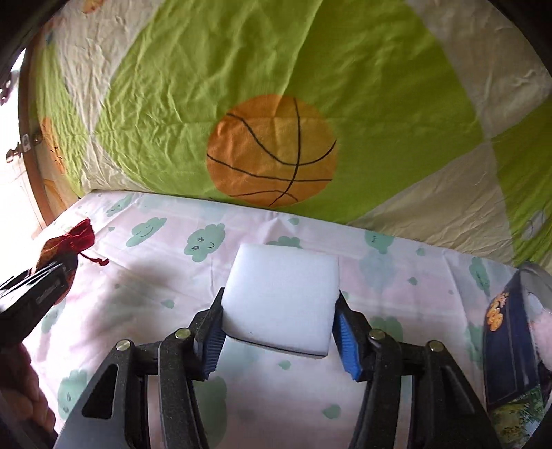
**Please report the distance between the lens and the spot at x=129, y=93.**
Approximately 0.174 m

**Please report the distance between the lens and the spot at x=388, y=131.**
Approximately 0.166 m

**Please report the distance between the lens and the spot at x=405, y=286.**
Approximately 0.194 m

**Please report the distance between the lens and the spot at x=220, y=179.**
Approximately 0.248 m

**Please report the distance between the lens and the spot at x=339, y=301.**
Approximately 0.098 m

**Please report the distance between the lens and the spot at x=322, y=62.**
Approximately 0.134 m

